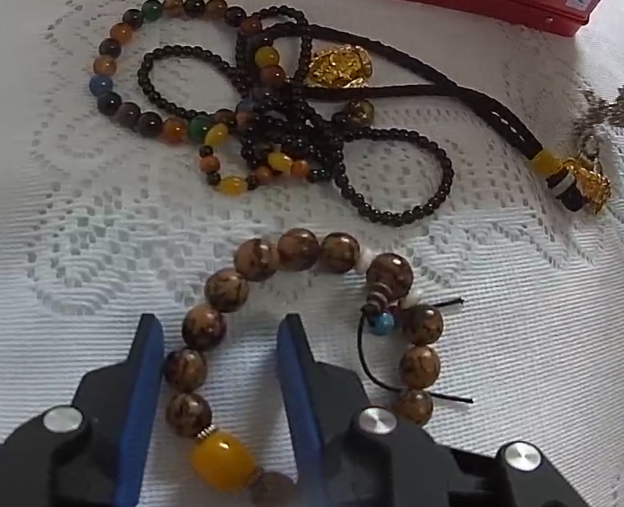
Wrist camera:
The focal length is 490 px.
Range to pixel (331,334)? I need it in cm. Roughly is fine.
13
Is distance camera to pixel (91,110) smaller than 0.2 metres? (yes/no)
Yes.
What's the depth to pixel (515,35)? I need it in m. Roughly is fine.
0.20
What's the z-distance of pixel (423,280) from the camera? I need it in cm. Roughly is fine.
14
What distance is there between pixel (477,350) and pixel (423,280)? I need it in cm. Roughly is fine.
3
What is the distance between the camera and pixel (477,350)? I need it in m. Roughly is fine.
0.14
